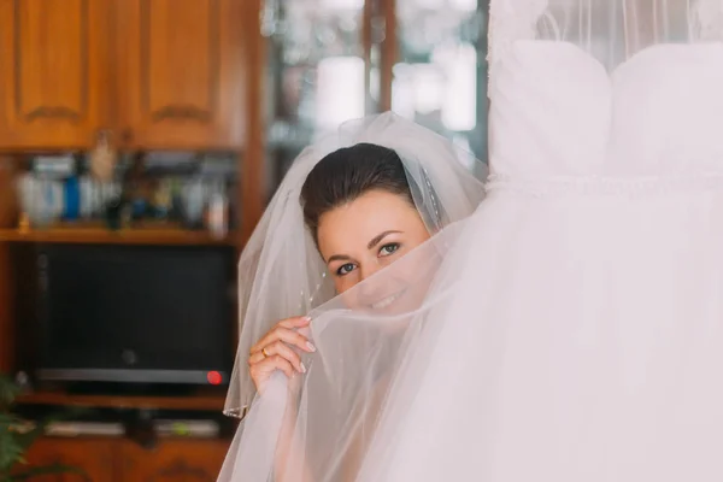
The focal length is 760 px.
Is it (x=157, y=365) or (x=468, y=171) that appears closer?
(x=468, y=171)

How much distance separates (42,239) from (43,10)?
0.75m

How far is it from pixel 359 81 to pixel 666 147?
6.24 feet

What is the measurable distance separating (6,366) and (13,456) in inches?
30.2

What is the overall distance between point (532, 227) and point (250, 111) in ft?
6.15

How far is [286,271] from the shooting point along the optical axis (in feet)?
4.12

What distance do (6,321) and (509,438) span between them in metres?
2.37

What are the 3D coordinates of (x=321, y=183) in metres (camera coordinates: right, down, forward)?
(-0.06, -0.09, 1.19)

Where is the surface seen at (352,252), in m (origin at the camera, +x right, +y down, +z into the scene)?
(-0.01, 0.02, 1.13)

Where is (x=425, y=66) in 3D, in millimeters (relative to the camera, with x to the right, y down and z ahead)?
(214, -578, 2533)

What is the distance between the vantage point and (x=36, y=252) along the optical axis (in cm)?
265

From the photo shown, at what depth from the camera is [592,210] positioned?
2.29 ft

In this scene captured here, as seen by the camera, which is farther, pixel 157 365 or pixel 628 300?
pixel 157 365

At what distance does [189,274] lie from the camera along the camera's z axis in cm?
250

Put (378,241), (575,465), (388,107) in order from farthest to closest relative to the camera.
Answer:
(388,107), (378,241), (575,465)

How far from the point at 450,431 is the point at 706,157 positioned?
1.11 ft

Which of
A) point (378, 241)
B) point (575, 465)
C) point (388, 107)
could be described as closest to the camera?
point (575, 465)

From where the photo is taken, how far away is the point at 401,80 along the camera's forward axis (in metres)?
2.51

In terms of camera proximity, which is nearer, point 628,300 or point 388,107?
point 628,300

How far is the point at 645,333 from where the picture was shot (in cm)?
67

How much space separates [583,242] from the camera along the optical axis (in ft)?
2.28

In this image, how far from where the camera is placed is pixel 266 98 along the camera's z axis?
8.18ft

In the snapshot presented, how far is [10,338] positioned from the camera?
8.59 ft
